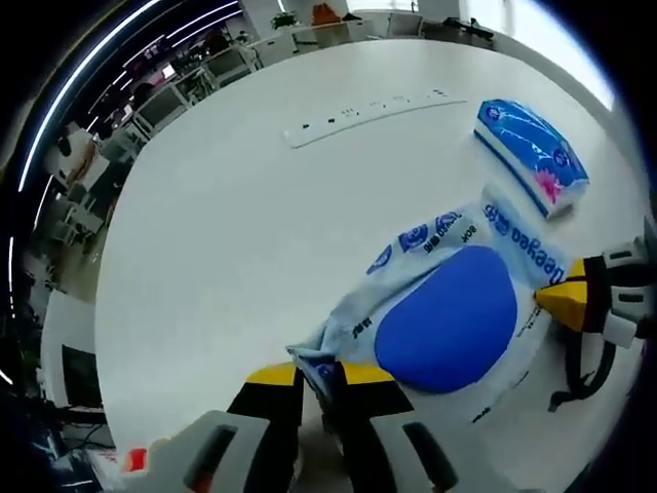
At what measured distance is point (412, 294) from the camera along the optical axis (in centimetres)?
12.9

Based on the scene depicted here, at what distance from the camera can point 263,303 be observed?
15.9 cm

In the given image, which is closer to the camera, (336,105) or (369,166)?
(369,166)

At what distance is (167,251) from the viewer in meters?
0.211

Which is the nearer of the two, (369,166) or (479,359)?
(479,359)

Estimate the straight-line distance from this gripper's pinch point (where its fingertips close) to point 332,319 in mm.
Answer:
16

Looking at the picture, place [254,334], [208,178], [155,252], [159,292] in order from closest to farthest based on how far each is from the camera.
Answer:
[254,334] < [159,292] < [155,252] < [208,178]

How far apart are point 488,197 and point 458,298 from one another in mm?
91

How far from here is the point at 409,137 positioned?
19.9 cm

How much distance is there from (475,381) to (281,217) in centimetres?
19.7

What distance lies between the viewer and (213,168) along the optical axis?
0.832ft

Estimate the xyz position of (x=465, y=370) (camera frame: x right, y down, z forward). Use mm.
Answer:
(81, 64, 98)

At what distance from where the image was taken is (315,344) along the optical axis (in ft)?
0.429

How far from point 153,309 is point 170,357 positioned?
65 millimetres

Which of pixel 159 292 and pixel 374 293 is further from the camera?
pixel 159 292

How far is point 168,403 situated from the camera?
138 mm

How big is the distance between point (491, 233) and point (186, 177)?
0.386 metres

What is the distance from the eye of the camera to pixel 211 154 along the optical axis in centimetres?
27.4

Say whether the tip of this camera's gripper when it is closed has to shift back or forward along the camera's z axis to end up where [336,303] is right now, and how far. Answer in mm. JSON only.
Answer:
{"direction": "forward", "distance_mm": 23}

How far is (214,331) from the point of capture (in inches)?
6.22

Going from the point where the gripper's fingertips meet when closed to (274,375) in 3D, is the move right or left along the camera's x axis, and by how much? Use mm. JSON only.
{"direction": "left", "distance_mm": 22}

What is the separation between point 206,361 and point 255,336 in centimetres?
5.5

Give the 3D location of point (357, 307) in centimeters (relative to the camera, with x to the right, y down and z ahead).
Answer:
(1.8, 2.9, 13.1)

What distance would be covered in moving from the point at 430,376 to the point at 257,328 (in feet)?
0.406

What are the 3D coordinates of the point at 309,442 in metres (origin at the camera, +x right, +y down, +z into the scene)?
(-0.012, 0.120, 0.107)

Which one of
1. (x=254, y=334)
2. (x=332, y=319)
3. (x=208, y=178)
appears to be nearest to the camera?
(x=332, y=319)

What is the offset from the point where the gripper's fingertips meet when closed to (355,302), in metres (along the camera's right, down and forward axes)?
(0.020, -0.025, 0.008)
